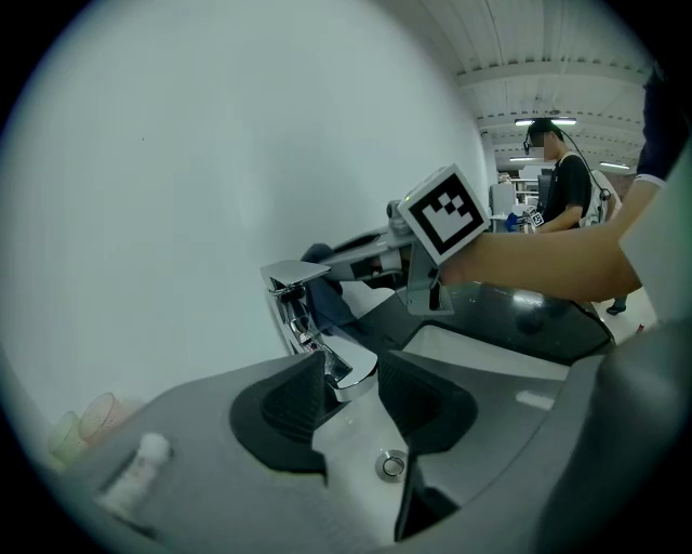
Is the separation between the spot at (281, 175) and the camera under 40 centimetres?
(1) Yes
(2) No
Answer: 1
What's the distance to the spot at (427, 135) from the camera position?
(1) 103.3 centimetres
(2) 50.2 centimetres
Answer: 2
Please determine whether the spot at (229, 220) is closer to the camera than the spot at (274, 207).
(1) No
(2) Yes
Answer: 2
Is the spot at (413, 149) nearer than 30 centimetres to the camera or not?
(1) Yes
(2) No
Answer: 2
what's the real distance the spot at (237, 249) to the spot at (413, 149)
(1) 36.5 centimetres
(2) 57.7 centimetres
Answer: 2
